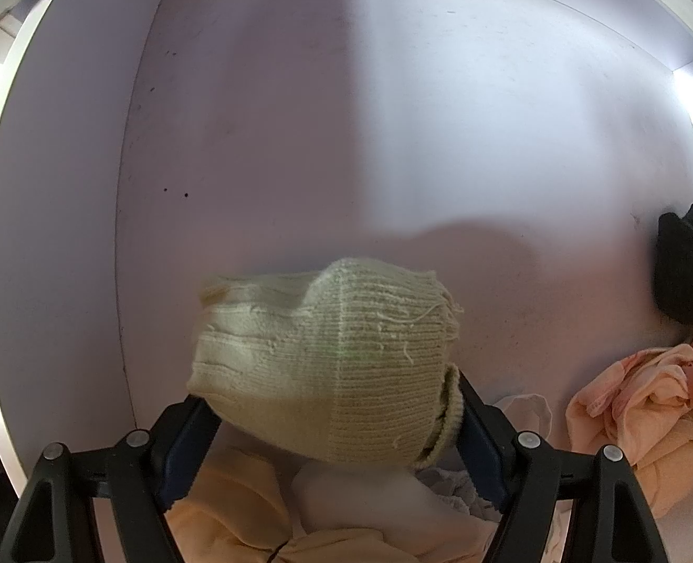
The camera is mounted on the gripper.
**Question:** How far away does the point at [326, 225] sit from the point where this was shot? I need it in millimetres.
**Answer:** The point at [326, 225] appears at a camera distance of 123 millimetres.

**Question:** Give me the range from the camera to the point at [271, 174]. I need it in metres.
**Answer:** In camera coordinates, the point at [271, 174] has a depth of 0.123 metres.

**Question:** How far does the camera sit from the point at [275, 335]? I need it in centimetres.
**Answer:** The distance from the camera to the point at [275, 335] is 8.4 centimetres.

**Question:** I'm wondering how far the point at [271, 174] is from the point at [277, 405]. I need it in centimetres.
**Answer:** From the point at [277, 405] to the point at [271, 174] it is 8.8 centimetres.

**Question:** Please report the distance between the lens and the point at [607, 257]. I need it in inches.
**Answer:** Relative to the camera, the point at [607, 257] sits at a depth of 4.9 inches.

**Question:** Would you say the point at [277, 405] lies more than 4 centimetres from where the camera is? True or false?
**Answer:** true

